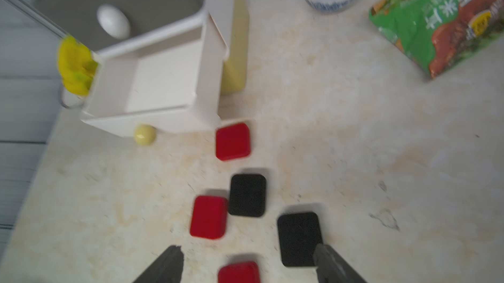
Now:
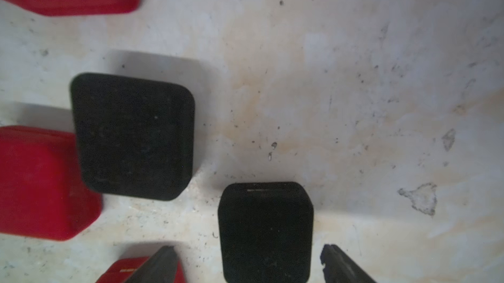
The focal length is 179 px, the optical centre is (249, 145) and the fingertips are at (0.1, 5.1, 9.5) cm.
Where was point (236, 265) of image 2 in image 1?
[286, 253]
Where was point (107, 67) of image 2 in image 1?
[238, 173]
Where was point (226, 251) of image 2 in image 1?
[281, 247]
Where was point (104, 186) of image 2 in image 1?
[234, 211]
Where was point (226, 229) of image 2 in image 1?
[280, 236]
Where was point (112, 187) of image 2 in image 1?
[237, 212]
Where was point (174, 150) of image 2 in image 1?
[260, 194]
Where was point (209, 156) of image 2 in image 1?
[272, 203]
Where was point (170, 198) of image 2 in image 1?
[258, 214]
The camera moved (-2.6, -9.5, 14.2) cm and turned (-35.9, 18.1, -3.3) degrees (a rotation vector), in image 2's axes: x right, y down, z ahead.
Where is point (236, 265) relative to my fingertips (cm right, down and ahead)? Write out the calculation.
Match in image 1: (286, 253)
Lens distortion: small
With the camera's turn undone = (286, 253) rotated by (35.9, -18.1, 3.3) degrees = (224, 129)
Disparity in y = 129 − 265 = -136 px
Pixels from centre = 129 − 145 = -16 px
Depth = (focal length × move down − pixels from centre × move ahead) / disparity = (179 × (-9.5) − (-16) × 14.2) / (-136) = (-1700.5 − (-227.2)) / (-136) = -1473.3 / (-136) = 10.8 cm
Right of the camera ≈ -0.8 cm
Down from the camera ≈ 6.7 cm
From the fingertips = (right, down, depth) − fingertips = (-0.8, 6.7, 10.8) − (0.1, 5.1, 9.5) = (-0.9, 1.6, 1.3) cm
Between the fingers? no
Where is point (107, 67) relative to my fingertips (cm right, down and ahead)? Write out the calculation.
Match in image 1: (238, 173)
Lens distortion: small
With the camera's turn undone = (238, 173) rotated by (35.9, -18.1, 3.3) degrees = (173, 47)
Disparity in x = 173 − 107 = 66 px
Pixels from centre = 173 − 249 = -76 px
Depth = (focal length × move right − pixels from centre × move ahead) / disparity = (179 × (-2.6) − (-76) × 14.2) / 66 = (-465.4 − (-1079.2)) / 66 = 613.8 / 66 = 9.3 cm
Right of the camera ≈ -7.4 cm
Down from the camera ≈ -3.8 cm
From the fingertips = (right, down, depth) − fingertips = (-7.4, -3.8, 9.3) − (0.1, 5.1, 9.5) = (-7.5, -8.9, -0.2) cm
Between the fingers? no
